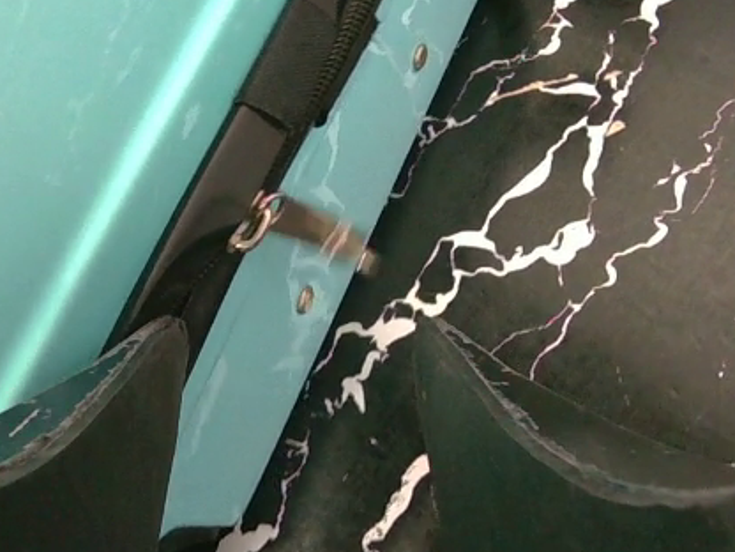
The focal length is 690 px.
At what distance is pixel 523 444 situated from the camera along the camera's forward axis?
8.3 cm

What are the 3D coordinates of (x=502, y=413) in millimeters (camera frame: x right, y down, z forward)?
(18, 18, 94)

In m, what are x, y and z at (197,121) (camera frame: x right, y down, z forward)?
(-0.038, -0.034, 0.150)

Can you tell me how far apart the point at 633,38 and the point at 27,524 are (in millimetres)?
282

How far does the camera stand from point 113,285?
5.73 inches

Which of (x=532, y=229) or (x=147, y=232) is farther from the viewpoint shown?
(x=532, y=229)

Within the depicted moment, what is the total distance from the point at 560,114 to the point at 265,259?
14.3 centimetres

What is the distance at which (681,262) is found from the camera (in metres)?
0.250

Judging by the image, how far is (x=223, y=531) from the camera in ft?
0.819

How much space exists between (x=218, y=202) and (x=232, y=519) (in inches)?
5.32

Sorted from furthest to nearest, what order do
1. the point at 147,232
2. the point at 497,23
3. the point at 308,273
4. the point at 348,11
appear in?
the point at 497,23 → the point at 308,273 → the point at 348,11 → the point at 147,232

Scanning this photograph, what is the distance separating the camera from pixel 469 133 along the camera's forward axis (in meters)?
0.283

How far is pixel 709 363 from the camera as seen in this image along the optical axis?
0.779 feet

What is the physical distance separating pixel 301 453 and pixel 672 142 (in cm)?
17.8

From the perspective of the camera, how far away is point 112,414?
0.096 metres

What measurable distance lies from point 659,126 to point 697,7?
55 mm

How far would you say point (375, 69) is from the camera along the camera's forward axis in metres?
0.216

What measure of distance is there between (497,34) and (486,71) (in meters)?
0.019

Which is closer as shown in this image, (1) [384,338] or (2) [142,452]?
(2) [142,452]

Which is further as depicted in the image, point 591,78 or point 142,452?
point 591,78

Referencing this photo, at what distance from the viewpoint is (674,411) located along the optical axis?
23.5 cm

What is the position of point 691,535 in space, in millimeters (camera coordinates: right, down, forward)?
(22, 18, 50)

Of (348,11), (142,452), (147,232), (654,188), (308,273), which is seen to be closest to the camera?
(142,452)
